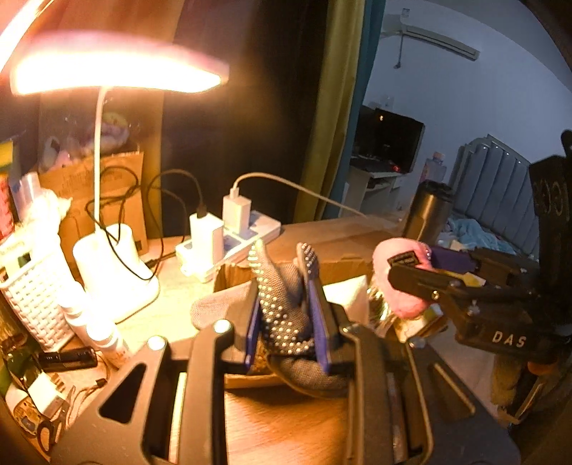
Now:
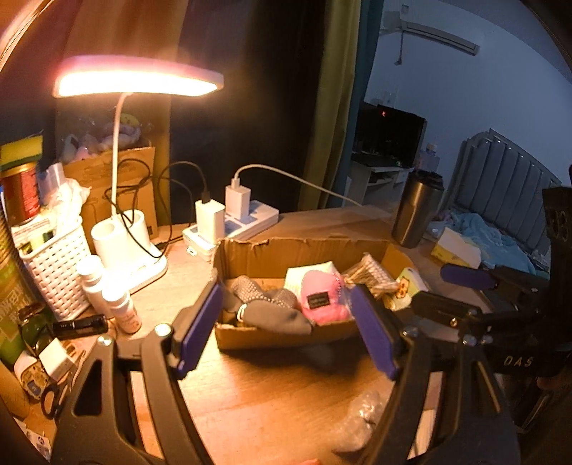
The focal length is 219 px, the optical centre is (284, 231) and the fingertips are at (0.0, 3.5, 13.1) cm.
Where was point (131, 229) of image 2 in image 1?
[116, 248]
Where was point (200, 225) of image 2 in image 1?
[195, 241]
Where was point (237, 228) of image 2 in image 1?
[236, 244]
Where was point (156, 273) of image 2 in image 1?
[146, 297]
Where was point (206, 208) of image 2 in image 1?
[203, 224]
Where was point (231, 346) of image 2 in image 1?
[238, 387]
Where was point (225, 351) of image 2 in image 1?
[230, 390]
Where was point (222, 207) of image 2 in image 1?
[221, 224]
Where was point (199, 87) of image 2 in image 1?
[200, 83]
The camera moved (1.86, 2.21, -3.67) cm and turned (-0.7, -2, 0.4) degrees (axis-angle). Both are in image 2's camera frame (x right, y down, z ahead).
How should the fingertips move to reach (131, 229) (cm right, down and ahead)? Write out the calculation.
In image 1: (116, 248)
Lens distortion: too large to triangulate
Depth ≈ 25.3 cm
Right of the camera ≈ -21.5 cm
Down from the camera ≈ -0.3 cm
Offset = (right, down, depth) - fingertips = (-21.5, -0.3, 25.3) - (0.0, 3.5, 13.1) = (-21.5, -3.8, 12.2) cm
Between the fingers? no
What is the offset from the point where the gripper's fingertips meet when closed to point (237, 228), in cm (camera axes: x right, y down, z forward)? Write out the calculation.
In image 1: (236, 244)
Lens distortion: small
Without the rotation = (236, 244) rotated by (0.7, 2, -0.4) degrees = (244, 242)
Shift in y = 242 - 228 = 14 px
Pixels from centre = 242 - 231 = 11 px
Depth = (focal length × move down - pixels from centre × move ahead) / shift = (219 × 2.21 - 11 × (-3.67)) / 14 = (483.99 - (-40.37)) / 14 = 524.36 / 14 = 37.5 cm
Right of the camera = (x - centre x) × depth / focal length = (237 - 284) × 37.5 / 219 = -8.0 cm
Down from the camera = (y - centre y) × depth / focal length = (228 - 231) × 37.5 / 219 = -0.5 cm
Offset = (right, down, depth) - fingertips = (-8.0, -0.5, 37.5) - (0.0, 3.5, 13.1) = (-8.0, -4.0, 24.4) cm
Between the fingers? no
